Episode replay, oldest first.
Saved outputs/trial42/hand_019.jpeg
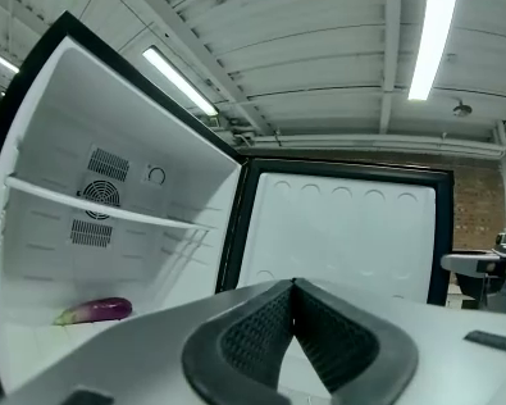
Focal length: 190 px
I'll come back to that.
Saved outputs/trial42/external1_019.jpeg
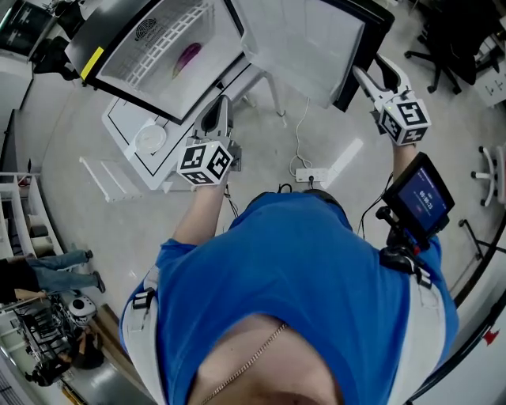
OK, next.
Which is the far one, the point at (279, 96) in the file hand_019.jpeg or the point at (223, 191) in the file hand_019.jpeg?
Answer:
point at (279, 96) in the file hand_019.jpeg
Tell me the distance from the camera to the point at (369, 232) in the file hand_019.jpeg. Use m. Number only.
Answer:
0.30
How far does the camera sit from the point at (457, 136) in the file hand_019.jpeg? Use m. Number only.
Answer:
1.71
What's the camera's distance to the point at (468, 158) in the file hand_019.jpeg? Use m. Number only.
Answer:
1.71
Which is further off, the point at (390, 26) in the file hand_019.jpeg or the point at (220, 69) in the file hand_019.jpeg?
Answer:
point at (220, 69) in the file hand_019.jpeg
